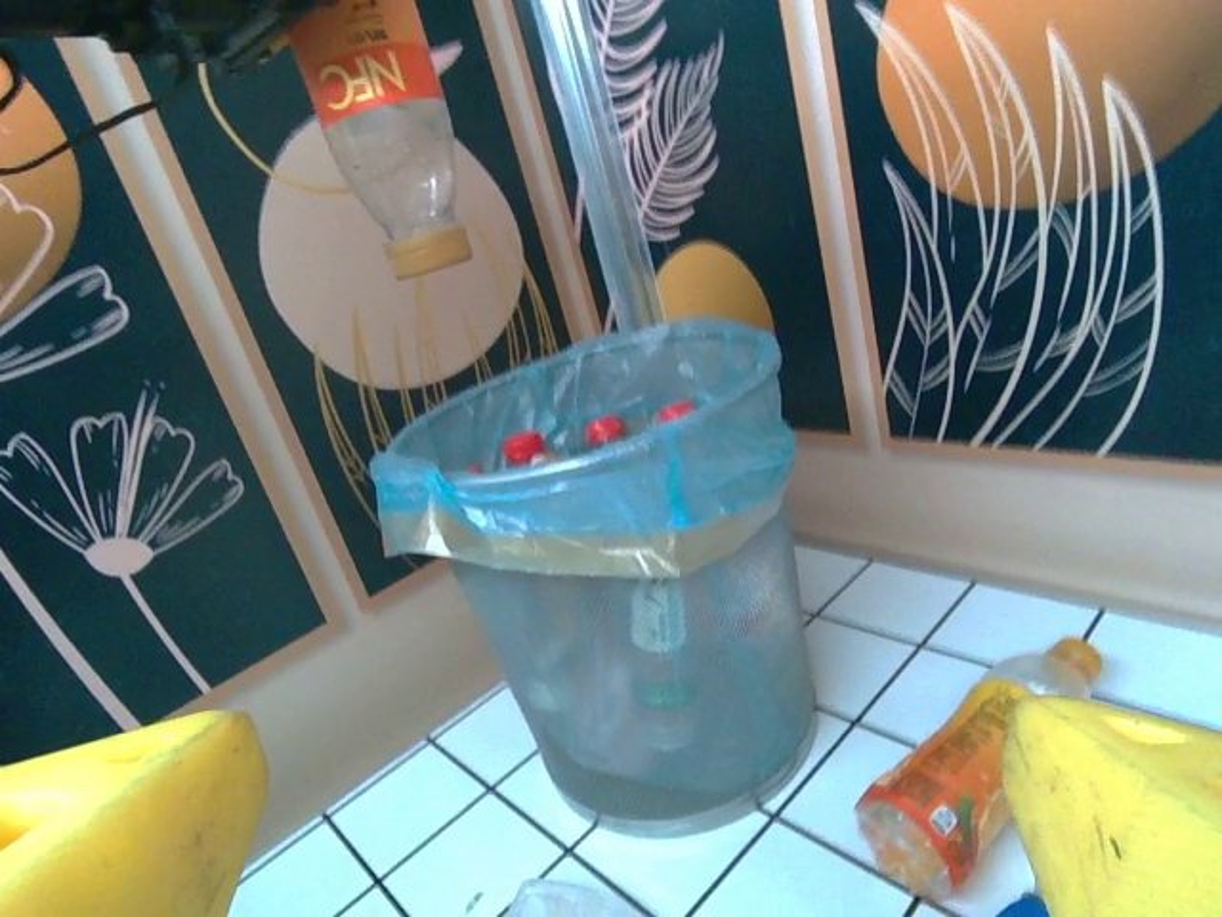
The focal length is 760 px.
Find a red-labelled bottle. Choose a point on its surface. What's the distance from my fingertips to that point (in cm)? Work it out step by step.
Where the fingertips would meet: at (627, 745), depth ≈ 9.3 cm
Red-labelled bottle: at (388, 115), depth ≈ 32.3 cm
Ahead = object depth - fingertip depth = 32.3 - 9.3 = 23.0 cm
Right of the fingertips ≈ -9.8 cm
Down from the fingertips ≈ -18.5 cm
Total distance = sqrt(ahead^2 + right^2 + down^2) = sqrt(23.0^2 + (-9.8)^2 + (-18.5)^2) = 31.1 cm
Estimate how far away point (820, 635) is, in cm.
65.1
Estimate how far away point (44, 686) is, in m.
0.55
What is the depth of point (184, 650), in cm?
60.5
